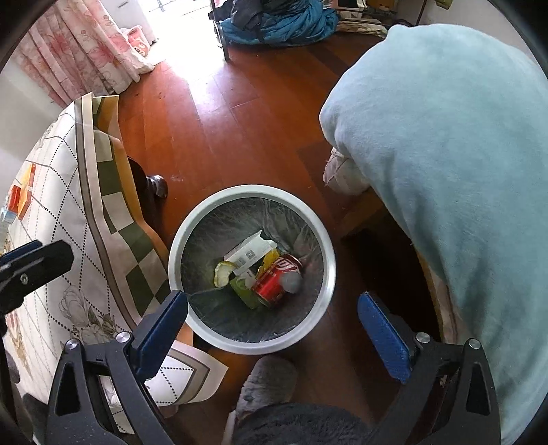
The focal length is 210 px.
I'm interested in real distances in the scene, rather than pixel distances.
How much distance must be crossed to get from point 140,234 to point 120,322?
21.0 cm

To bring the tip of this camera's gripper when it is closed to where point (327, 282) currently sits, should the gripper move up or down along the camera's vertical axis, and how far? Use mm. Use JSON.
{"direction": "down", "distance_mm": 32}

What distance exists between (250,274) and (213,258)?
0.095 meters

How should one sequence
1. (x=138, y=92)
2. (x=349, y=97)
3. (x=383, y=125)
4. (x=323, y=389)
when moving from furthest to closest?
(x=138, y=92)
(x=323, y=389)
(x=349, y=97)
(x=383, y=125)

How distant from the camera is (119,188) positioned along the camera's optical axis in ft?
1.183

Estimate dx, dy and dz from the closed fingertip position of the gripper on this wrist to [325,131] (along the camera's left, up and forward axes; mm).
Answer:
(-53, 139, 64)

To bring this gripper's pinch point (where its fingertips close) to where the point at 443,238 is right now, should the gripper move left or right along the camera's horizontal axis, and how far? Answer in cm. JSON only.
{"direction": "right", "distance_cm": 8.8}

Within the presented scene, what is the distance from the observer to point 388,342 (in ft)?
0.233

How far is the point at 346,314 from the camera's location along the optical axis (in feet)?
1.708

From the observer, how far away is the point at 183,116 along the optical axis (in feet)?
2.317

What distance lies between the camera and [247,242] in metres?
0.459

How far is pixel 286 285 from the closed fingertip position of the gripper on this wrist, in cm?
27.1

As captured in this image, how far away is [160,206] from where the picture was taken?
0.629 m

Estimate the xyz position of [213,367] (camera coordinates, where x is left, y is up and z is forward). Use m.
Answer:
(0.096, -0.222, 0.289)

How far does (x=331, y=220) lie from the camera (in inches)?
22.67

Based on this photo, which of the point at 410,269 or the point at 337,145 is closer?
the point at 337,145

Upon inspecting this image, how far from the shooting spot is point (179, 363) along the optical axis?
0.256 meters

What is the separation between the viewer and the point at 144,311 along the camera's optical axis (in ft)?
1.040

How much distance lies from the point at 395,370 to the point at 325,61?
1.104 metres

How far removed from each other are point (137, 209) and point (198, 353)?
0.339 meters

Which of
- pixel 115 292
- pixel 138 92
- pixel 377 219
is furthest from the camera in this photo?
pixel 138 92

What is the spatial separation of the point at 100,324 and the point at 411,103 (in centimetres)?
38.6

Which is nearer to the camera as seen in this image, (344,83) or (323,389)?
(344,83)

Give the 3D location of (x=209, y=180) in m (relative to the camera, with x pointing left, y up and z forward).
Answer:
(0.195, 0.164, 0.630)

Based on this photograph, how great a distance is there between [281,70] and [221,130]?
0.411 m

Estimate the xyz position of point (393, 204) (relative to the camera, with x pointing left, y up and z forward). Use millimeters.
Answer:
(-79, 18, 122)

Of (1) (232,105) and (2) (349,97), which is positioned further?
(1) (232,105)
